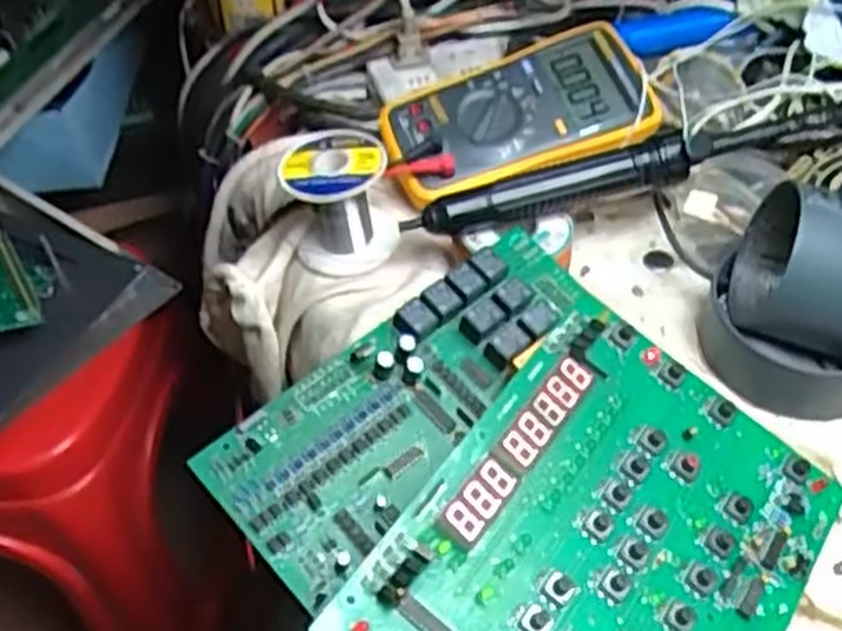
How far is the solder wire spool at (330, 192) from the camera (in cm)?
56.4
